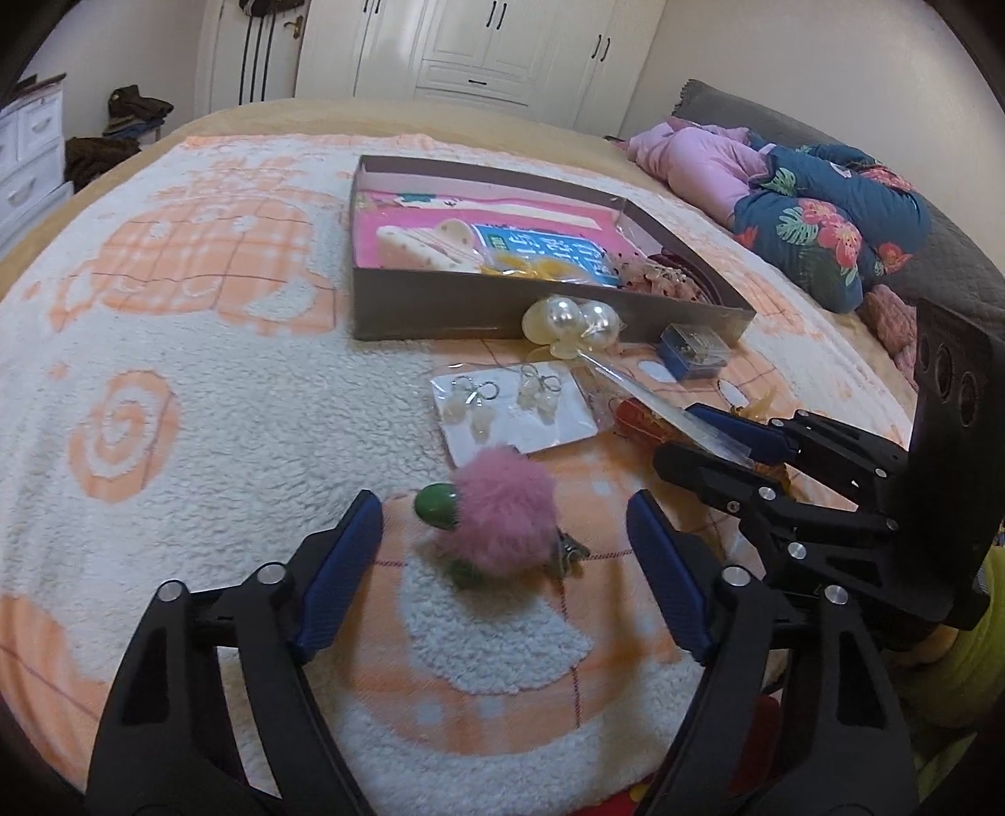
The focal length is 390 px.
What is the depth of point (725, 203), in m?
0.714
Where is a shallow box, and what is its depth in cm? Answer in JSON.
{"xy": [396, 304], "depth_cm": 16.9}
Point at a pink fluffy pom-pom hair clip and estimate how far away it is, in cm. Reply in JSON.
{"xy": [497, 514], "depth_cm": 9.6}
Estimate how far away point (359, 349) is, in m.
0.168
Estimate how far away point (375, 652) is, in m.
0.089
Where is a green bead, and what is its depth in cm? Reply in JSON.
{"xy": [434, 505], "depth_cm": 10.2}
